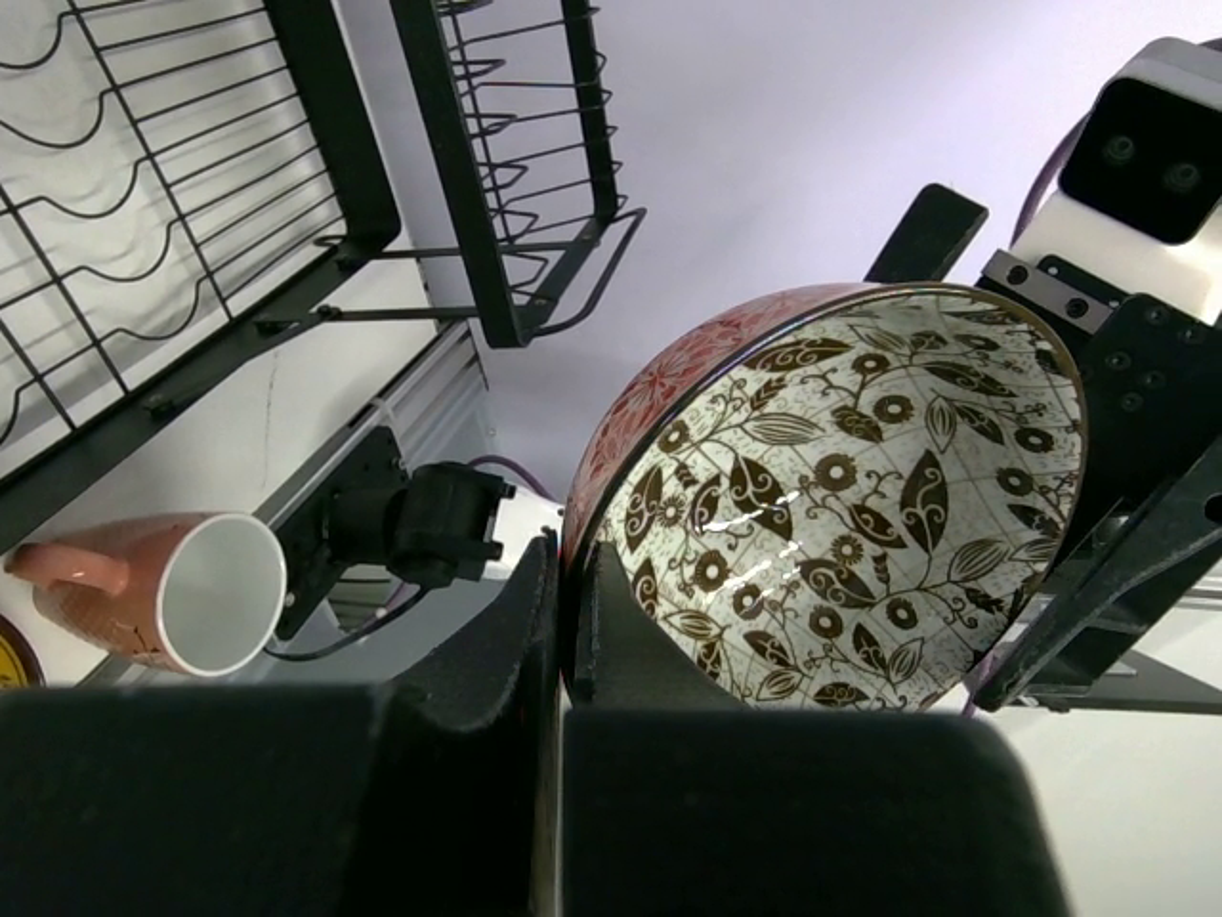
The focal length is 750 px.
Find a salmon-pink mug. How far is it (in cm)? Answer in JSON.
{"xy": [180, 593], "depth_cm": 40.8}
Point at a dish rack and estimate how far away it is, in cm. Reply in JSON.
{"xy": [197, 186], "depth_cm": 45.0}
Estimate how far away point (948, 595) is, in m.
0.185
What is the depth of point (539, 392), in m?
0.842
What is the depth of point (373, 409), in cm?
65.7
